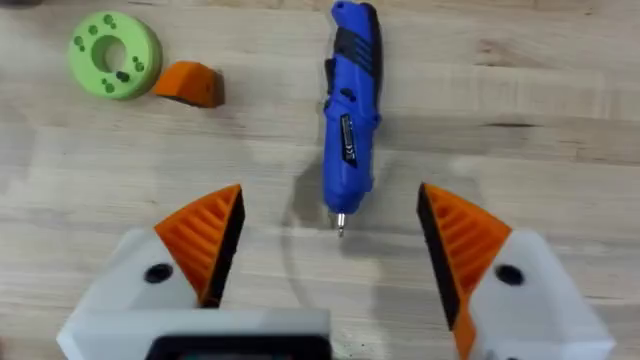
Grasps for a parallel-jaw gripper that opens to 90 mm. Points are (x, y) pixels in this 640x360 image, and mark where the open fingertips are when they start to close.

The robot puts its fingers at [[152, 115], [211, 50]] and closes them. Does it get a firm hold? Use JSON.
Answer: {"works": true}

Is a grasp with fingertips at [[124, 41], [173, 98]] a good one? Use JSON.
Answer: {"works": false, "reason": "finger_hits_object"}

